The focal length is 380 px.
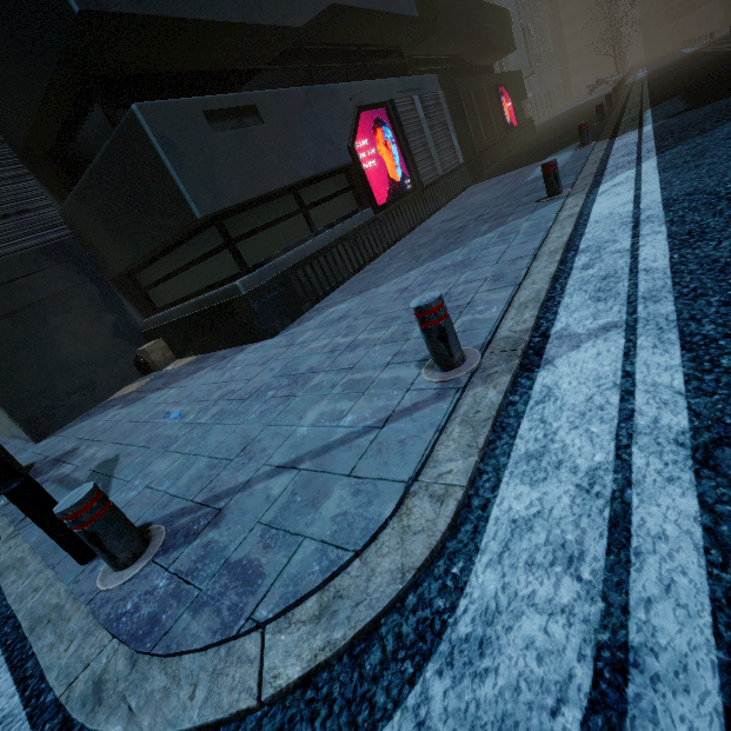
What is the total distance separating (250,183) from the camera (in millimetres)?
6027

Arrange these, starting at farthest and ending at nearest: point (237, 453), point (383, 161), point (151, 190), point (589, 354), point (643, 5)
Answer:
point (643, 5)
point (383, 161)
point (151, 190)
point (237, 453)
point (589, 354)

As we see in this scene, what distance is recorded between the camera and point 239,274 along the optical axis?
246 inches

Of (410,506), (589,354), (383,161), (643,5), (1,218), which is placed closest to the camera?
(410,506)

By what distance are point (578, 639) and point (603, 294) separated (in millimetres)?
2476

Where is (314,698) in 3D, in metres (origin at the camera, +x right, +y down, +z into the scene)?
(-0.18, 1.18, 1.34)

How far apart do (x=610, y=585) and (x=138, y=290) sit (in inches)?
371

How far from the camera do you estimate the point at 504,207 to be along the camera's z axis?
23.5ft

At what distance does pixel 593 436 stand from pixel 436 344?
3.76ft

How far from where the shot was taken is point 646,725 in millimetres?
948

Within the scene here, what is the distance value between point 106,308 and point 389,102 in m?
8.08

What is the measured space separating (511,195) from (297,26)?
5323 millimetres

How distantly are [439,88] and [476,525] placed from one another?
1399 centimetres

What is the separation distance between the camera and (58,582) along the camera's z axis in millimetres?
2619

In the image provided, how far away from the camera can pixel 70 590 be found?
247cm

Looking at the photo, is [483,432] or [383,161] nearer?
[483,432]

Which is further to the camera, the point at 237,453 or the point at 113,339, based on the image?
the point at 113,339

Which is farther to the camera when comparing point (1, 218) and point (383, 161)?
point (383, 161)

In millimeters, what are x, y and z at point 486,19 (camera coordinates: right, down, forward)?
(5724, -16351, 17698)

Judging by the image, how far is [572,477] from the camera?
5.36 ft

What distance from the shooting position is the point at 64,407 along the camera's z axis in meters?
7.15

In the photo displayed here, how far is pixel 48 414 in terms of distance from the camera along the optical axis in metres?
6.97

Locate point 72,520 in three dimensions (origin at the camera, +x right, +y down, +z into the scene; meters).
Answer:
(-1.68, 0.89, 2.15)
